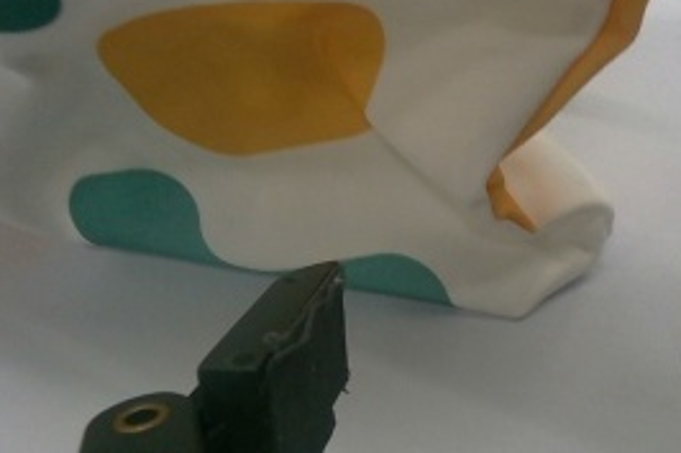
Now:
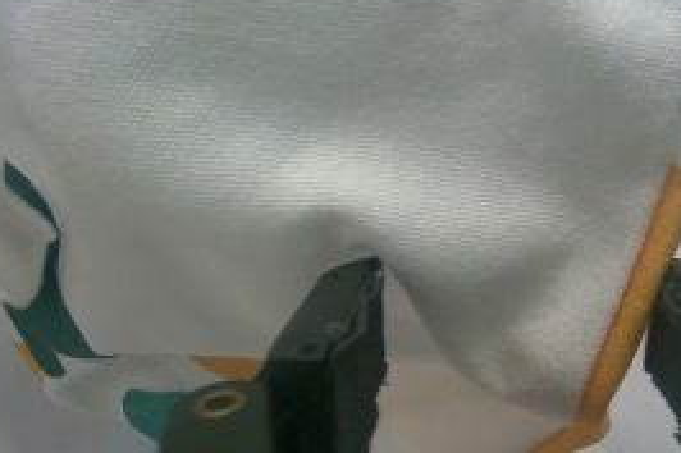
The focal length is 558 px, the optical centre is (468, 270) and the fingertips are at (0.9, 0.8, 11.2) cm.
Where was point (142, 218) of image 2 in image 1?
out of view
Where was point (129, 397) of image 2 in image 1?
[78, 192]
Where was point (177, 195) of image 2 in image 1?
out of view
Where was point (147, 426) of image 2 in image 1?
[107, 231]
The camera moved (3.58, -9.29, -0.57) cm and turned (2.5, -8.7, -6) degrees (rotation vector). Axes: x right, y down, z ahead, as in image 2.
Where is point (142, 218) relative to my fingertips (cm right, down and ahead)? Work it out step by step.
Same point in image 1: out of view, so can't triangulate
Depth by eye ~ 11.4 cm
Right of the camera = (x - centre x) * depth / focal length = (142 - 468) * 11.4 / 558 = -6.7 cm
Down from the camera = (y - centre y) * depth / focal length = (218 - 270) * 11.4 / 558 = -1.1 cm
From the fingertips = (right, down, depth) - fingertips = (-6.7, -1.1, 11.4) - (0.9, 0.8, 11.2) = (-7.6, -1.9, 0.2) cm
Between the fingers? no
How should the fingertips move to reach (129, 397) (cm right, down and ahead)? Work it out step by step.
Same point in image 1: (78, 192)
Lens distortion: small
Without the rotation = (78, 192) rotated by (-2.5, 8.7, 6) degrees = (202, 190)
Disparity in y = 190 - 397 = -207 px
Pixels from centre = 190 - 270 = -80 px
Depth = (focal length * move down - pixels from centre * move ahead) / disparity = (558 * (-9.29) - (-80) * (-0.57)) / (-207) = (-5183.82 - 45.6) / (-207) = -5229.42 / (-207) = 25.3 cm
Right of the camera ~ -15.6 cm
Down from the camera ~ 5.9 cm
From the fingertips = (right, down, depth) - fingertips = (-15.6, 5.9, 25.3) - (0.9, 0.8, 11.2) = (-16.5, 5.1, 14.1) cm
Between the fingers? no
